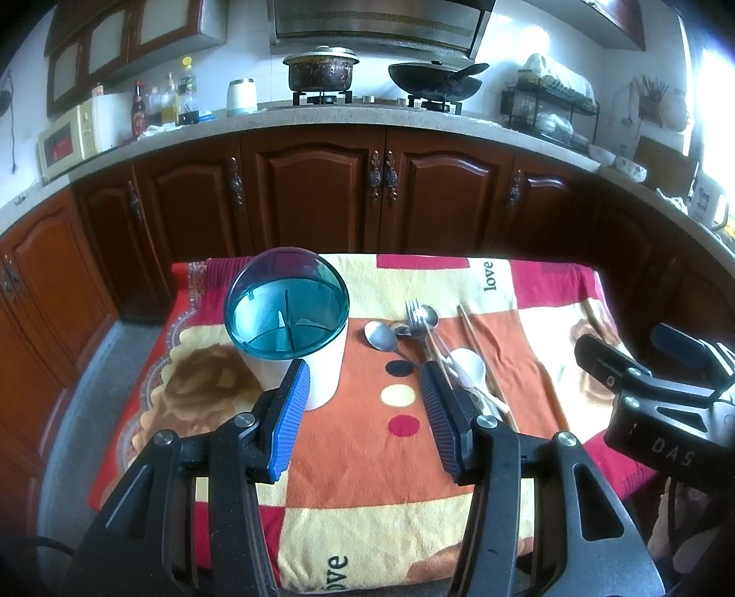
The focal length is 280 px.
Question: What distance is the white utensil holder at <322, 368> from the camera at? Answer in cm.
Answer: 25.4 centimetres

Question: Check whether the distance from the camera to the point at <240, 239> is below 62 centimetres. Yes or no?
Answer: no

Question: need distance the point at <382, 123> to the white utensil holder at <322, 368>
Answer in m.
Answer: 0.641 metres

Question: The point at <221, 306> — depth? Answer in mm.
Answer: 415 millimetres

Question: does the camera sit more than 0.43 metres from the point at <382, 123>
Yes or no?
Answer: yes

